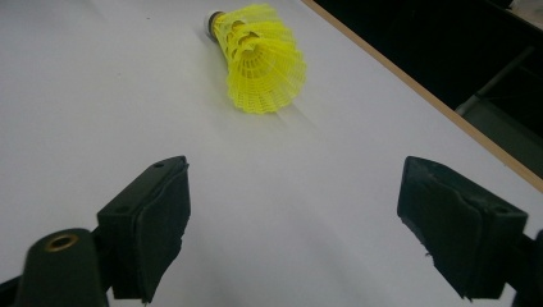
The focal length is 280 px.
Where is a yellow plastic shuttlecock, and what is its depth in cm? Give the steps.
Position in the image: (264, 59)
Edge pixels: (228, 66), (295, 44)
Size in the image = sqrt((295 - 228)^2 + (66 - 44)^2) = 71 px
Physical size: about 5.7 cm
Distance = focal length * physical size / size in the image = 280 * 5.7 / 71 = 22.5 cm
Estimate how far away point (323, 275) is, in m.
0.16
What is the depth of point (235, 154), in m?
0.20
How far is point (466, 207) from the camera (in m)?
0.07
